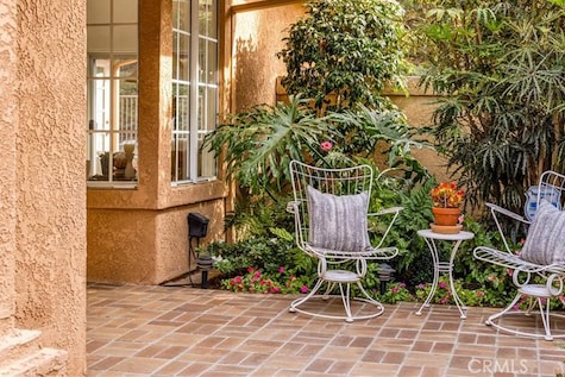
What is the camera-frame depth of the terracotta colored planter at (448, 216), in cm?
578.1
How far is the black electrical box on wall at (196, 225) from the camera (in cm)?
667.2
